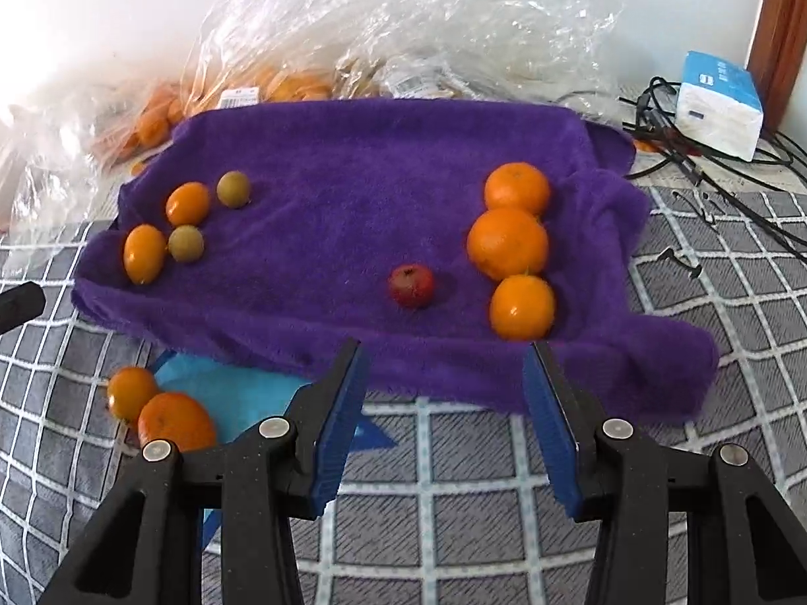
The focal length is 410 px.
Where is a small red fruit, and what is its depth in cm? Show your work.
Position in the image: (410, 285)
Opposite edges: (388, 286), (434, 286)
Span in pixels = 434 − 388 = 46 px
True span ≈ 2.3 cm
Distance = focal length × true span / span in pixels = 410 × 2.3 / 46 = 20.5 cm
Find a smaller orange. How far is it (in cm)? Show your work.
Position in the image: (523, 299)
Opposite edges: (489, 308), (555, 308)
Span in pixels = 555 − 489 = 66 px
True span ≈ 3.0 cm
Distance = focal length × true span / span in pixels = 410 × 3.0 / 66 = 18.6 cm
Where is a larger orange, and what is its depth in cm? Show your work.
Position in the image: (505, 240)
Opposite edges: (466, 251), (546, 235)
Span in pixels = √((546 − 466)² + (251 − 235)²) = 82 px
True span ≈ 4.1 cm
Distance = focal length × true span / span in pixels = 410 × 4.1 / 82 = 20.5 cm
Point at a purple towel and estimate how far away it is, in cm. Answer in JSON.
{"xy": [369, 187], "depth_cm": 27.7}
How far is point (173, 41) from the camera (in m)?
0.370
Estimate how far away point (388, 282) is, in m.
0.204
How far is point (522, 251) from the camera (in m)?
0.196
